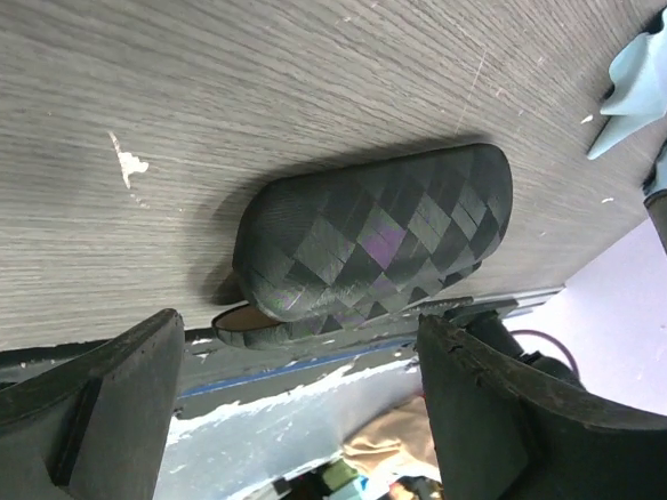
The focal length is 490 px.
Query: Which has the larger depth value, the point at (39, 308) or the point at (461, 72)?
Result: The point at (461, 72) is further away.
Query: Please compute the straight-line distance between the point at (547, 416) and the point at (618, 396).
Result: Estimated: 0.844 m.
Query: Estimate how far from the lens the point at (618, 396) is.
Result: I'd say 0.779 m.
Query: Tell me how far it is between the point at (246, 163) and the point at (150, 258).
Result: Straight line: 0.054 m.
